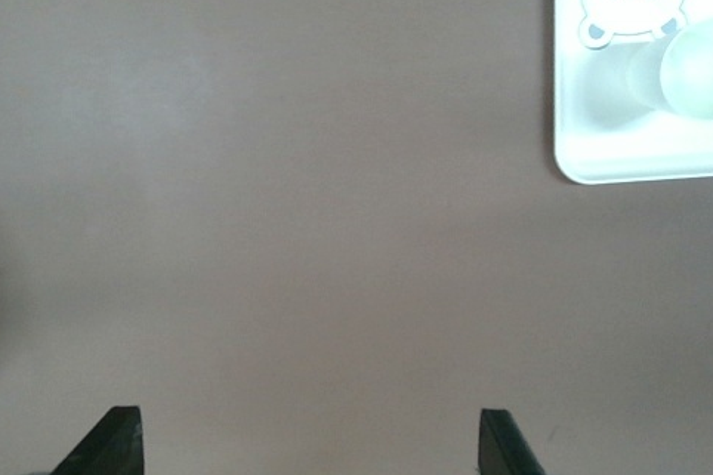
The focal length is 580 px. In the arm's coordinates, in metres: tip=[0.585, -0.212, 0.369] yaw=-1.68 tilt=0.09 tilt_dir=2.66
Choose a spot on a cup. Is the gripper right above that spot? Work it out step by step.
Cup: at (701, 71)
Going straight down, the gripper lands at: (349, 217)
Error right in the image ≈ 0.268 m
Error up in the image ≈ 0.120 m
Image right, in the arm's axes = (cos(yaw), sin(yaw)) = (cos(-1.68), sin(-1.68)) = (-0.109, -0.994)
Image up, in the arm's axes = (-sin(yaw), cos(yaw)) = (0.994, -0.109)
Move = error right · image right + error up · image up = 0.268 · (-0.109, -0.994) + 0.120 · (0.994, -0.109) = (0.090, -0.279) m
Target = tip + move = (0.585, -0.212) + (0.090, -0.279) = (0.675, -0.491) m
Length of the move = √(0.090² + (-0.279)²) = 0.293 m
Lined up (within 0.02 m)? 0.293 ≥ 0.02, so no
